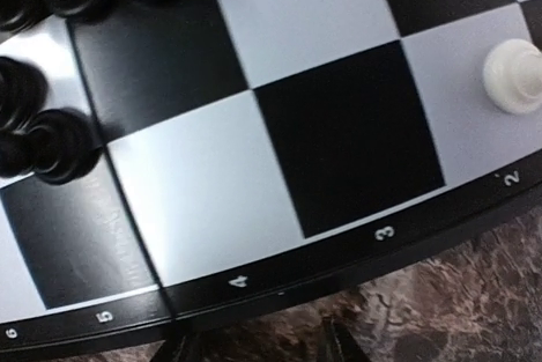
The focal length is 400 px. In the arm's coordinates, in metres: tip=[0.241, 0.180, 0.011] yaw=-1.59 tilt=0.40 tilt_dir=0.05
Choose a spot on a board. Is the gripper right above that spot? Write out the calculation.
Board: pixel (305, 137)
Spot straight below the gripper: (259, 337)
Error right in the image: about 0.010 m
Error up in the image: about 0.053 m
Image right, in the arm's axes = (cos(yaw), sin(yaw)) = (cos(-1.59), sin(-1.59)) = (-0.019, -1.000)
Image up, in the arm's axes = (-sin(yaw), cos(yaw)) = (1.000, -0.019)
Move = error right * image right + error up * image up = 0.010 * (-0.019, -1.000) + 0.053 * (1.000, -0.019) = (0.053, -0.011) m
New position = tip + move = (0.241, 0.180) + (0.053, -0.011) = (0.294, 0.169) m
Length of the move = sqrt(0.053^2 + (-0.011)^2) = 0.054 m
Lined up (within 0.02 m)? 0.054 >= 0.02, so no
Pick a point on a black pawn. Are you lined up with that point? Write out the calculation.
Black pawn: pixel (56, 150)
Spot straight below the gripper: (259, 337)
Error right in the image: about -0.041 m
Error up in the image: about 0.051 m
Image right, in the arm's axes = (cos(yaw), sin(yaw)) = (cos(-1.59), sin(-1.59)) = (-0.019, -1.000)
Image up, in the arm's axes = (-sin(yaw), cos(yaw)) = (1.000, -0.019)
Move = error right * image right + error up * image up = -0.041 * (-0.019, -1.000) + 0.051 * (1.000, -0.019) = (0.052, 0.040) m
New position = tip + move = (0.241, 0.180) + (0.052, 0.040) = (0.293, 0.220) m
Length of the move = sqrt(0.052^2 + 0.040^2) = 0.066 m
Lined up (within 0.02 m)? 0.066 >= 0.02, so no
